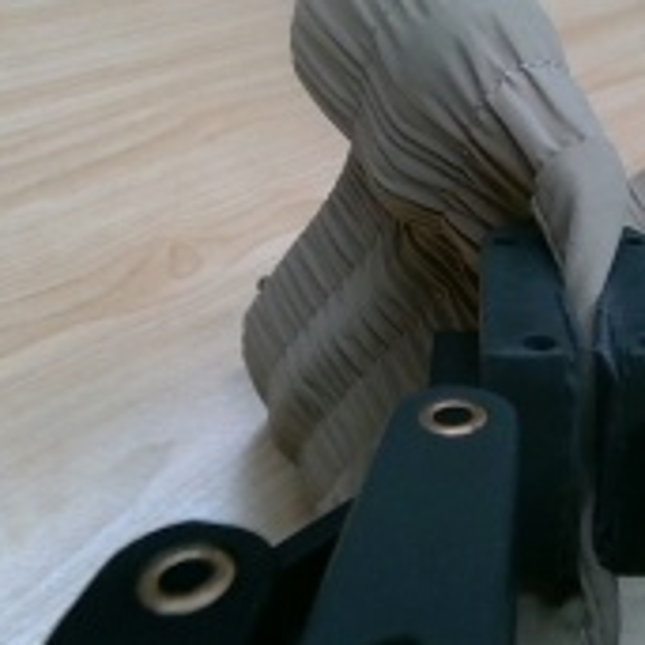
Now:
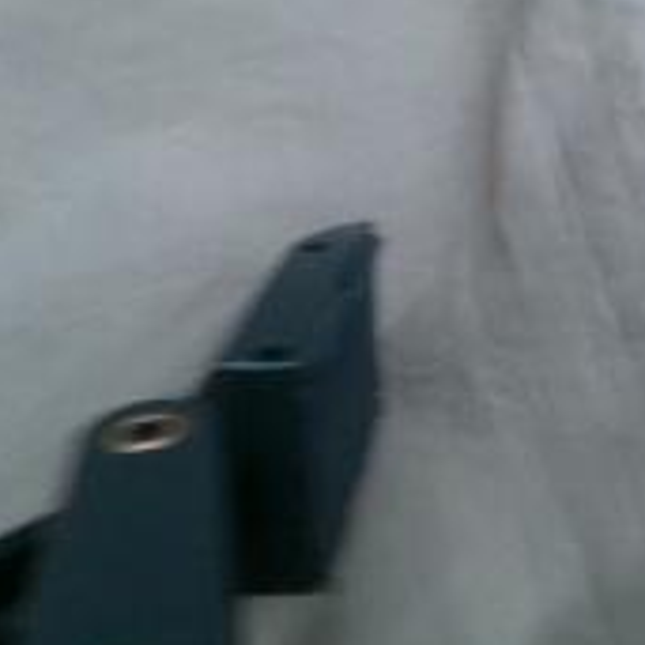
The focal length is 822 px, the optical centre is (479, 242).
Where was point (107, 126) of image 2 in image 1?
hidden
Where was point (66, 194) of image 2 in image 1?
hidden
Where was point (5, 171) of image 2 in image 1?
hidden
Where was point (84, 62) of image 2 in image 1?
hidden
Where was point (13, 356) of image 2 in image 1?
out of view
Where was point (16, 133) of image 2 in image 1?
hidden
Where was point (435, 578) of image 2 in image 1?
out of view
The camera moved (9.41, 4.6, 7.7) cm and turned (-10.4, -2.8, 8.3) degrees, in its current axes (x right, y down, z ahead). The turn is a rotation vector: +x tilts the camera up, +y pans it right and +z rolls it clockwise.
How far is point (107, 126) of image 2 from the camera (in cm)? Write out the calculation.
Same point in image 1: hidden, so can't triangulate
Depth: about 17.4 cm
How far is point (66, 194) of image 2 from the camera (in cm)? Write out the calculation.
Same point in image 1: hidden, so can't triangulate
Depth: about 16.5 cm
